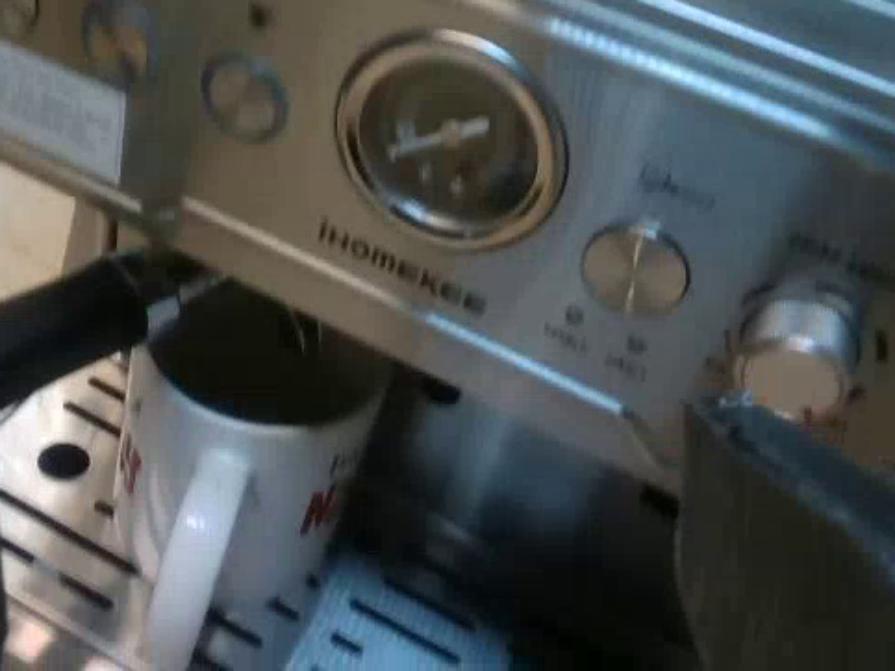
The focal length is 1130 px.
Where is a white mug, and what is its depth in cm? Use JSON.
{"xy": [247, 425], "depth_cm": 32.7}
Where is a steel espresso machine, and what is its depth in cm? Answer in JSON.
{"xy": [506, 73], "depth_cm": 20.4}
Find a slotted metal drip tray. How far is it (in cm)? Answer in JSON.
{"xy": [367, 614], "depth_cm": 39.6}
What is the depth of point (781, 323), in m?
0.20
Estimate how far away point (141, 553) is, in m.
0.38
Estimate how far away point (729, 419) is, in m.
0.10
